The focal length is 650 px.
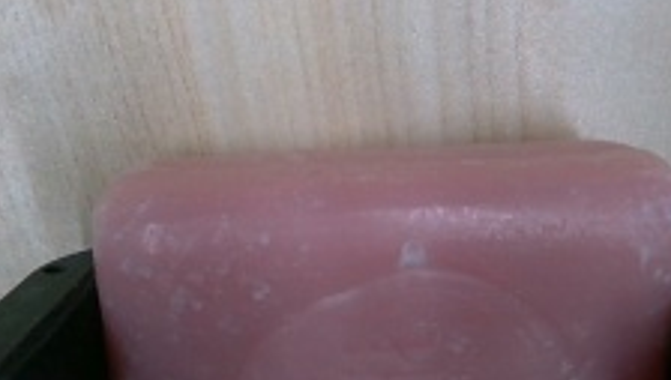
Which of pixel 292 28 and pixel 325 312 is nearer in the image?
pixel 325 312

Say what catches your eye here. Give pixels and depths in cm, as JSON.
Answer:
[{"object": "pale wooden table", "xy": [295, 19], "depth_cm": 9.7}]

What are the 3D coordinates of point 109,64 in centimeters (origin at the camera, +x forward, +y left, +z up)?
(9.6, 3.3, 1.8)

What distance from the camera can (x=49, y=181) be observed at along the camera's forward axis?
100 millimetres

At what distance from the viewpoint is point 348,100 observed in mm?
101

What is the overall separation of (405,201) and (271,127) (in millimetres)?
37

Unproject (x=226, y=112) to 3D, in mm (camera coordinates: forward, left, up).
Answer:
(100, 17, 12)

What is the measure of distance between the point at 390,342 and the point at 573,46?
59 millimetres

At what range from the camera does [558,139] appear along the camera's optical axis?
10.7 centimetres

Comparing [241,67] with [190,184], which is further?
[241,67]

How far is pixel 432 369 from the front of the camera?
0.240 ft

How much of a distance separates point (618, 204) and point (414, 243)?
0.023m

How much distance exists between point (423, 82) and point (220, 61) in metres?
0.031

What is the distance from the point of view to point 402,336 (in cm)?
7.2

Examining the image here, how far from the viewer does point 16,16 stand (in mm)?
93

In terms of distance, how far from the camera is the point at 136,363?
2.88 inches

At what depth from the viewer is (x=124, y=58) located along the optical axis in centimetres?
9.6
